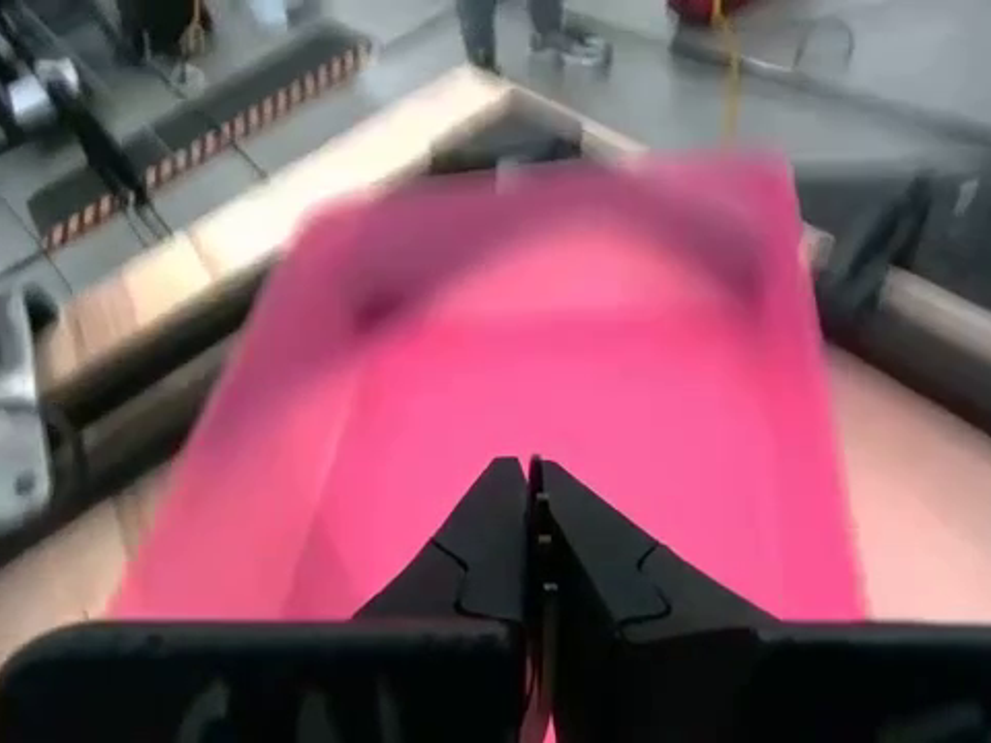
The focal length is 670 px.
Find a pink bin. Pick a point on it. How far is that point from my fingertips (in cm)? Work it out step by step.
Where the fingertips would meet: at (526, 489), depth: about 10.9 cm
Pink bin: at (577, 372), depth: about 27.3 cm
Forward = object depth - fingertip depth = 27.3 - 10.9 = 16.4 cm
Right of the fingertips: about 3.7 cm
Down from the fingertips: about -2.0 cm
Total distance = sqrt(forward^2 + right^2 + down^2) = sqrt(16.4^2 + 3.7^2 + (-2.0)^2) = 16.9 cm
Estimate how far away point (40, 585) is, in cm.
28.0
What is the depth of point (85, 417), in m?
0.322
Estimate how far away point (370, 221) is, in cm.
28.3
